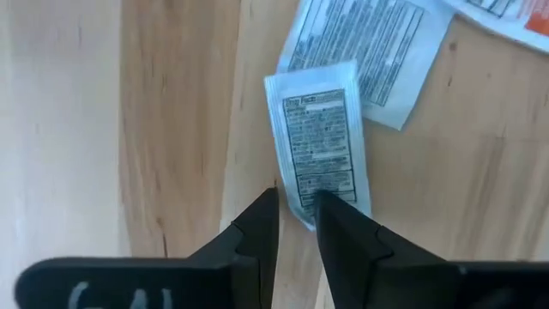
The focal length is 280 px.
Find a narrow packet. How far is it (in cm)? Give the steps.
Location: (322, 147)
Edge pixels: (277, 155), (364, 140)
Size in the image = sqrt((364 - 277)**2 + (155 - 140)**2) = 88 px
Real size ~ 3.2 cm
Depth = focal length * real size / size in the image = 280 * 3.2 / 88 = 10.2 cm
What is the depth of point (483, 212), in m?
0.104
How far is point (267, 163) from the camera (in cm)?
10.6
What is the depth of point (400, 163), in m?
0.103
